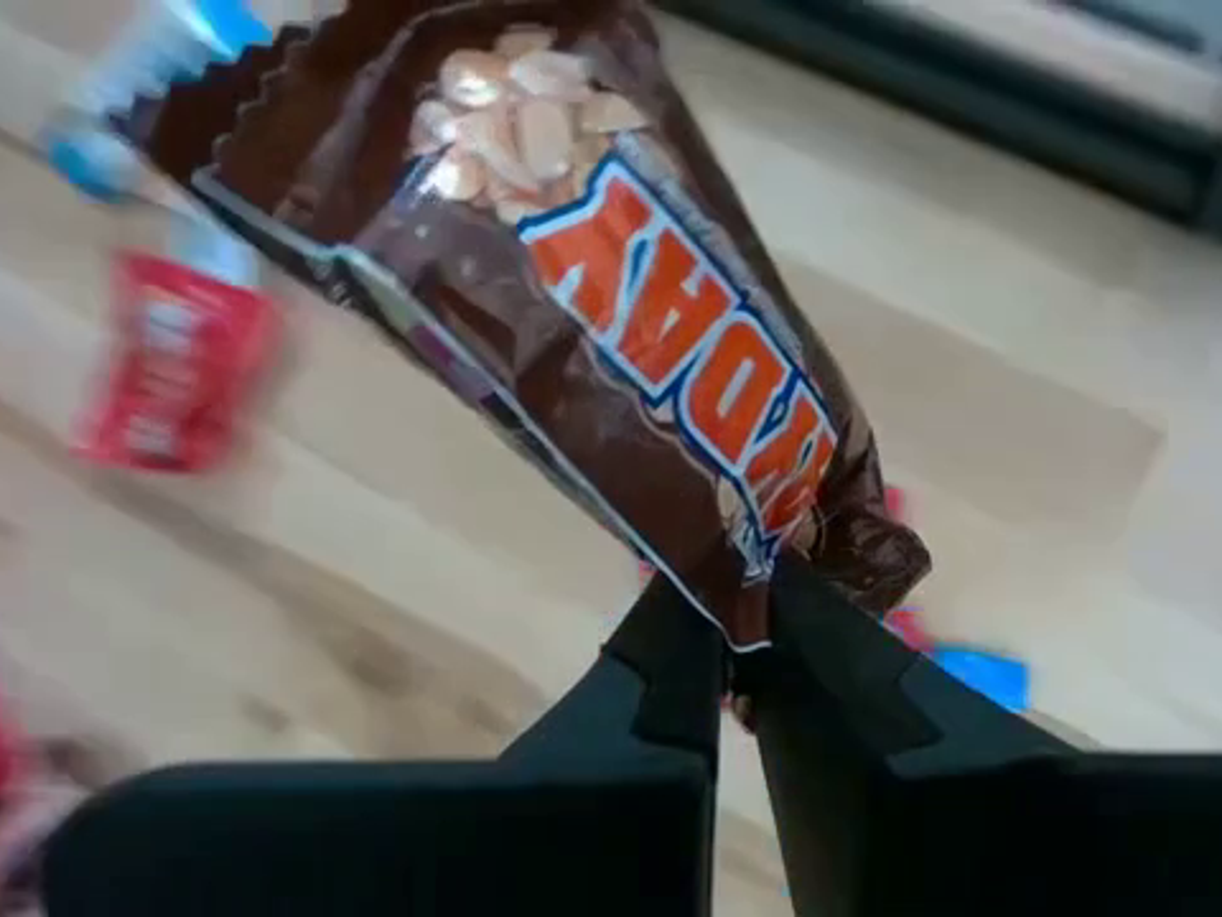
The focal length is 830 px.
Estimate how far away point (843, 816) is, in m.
0.066
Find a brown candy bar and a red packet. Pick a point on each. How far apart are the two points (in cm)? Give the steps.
Brown candy bar: pixel (467, 169), depth ≈ 6.7 cm
Red packet: pixel (197, 322), depth ≈ 28.4 cm
Difference in the image plane ≈ 15.0 cm
Depth difference = 28.4 - 6.7 = 21.7 cm
Distance = √(difference in the image plane² + depth difference²) = √(15.0² + 21.7²) = 26.4 cm
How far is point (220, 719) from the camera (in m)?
0.302
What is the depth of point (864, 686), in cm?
6.9
